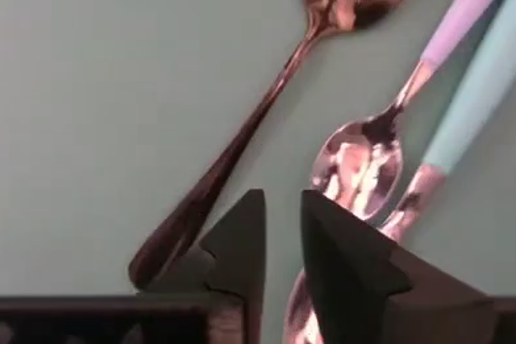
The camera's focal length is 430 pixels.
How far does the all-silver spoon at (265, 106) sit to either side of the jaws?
Left 0.3 cm
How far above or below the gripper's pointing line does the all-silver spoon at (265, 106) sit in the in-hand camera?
Up 1.0 cm
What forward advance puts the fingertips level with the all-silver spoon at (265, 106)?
5.7 cm
